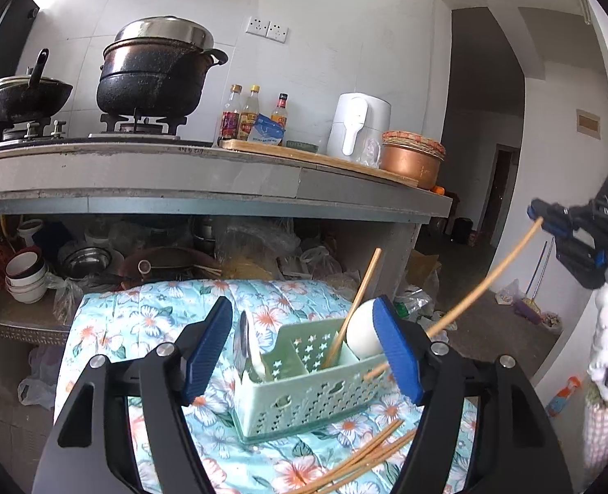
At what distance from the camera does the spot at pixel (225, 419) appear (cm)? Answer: 24.3 cm
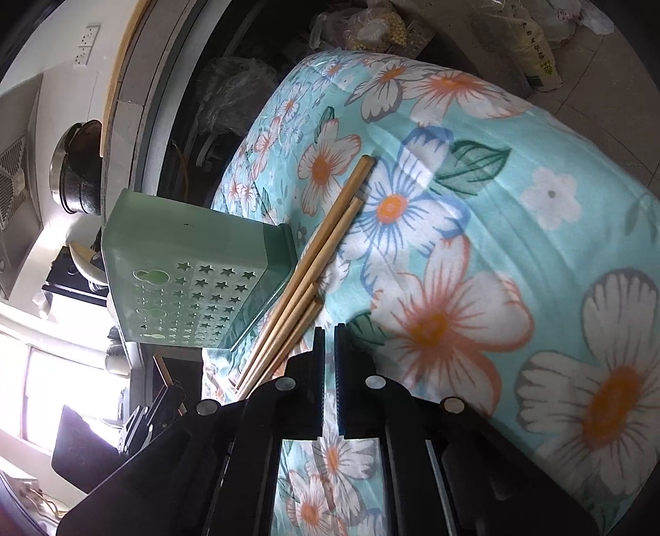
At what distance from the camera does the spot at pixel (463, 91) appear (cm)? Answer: 7.9 cm
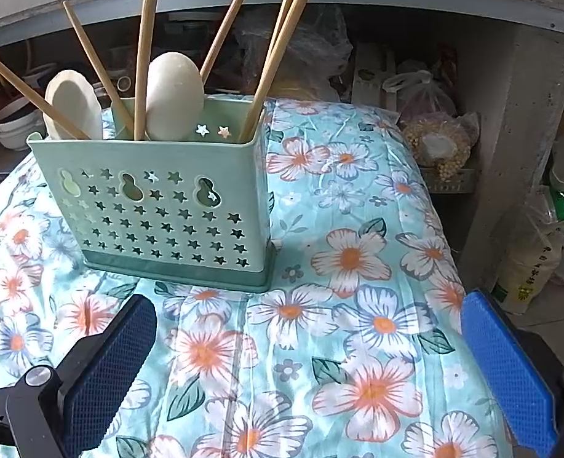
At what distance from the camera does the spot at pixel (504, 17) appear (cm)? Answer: 42.7 cm
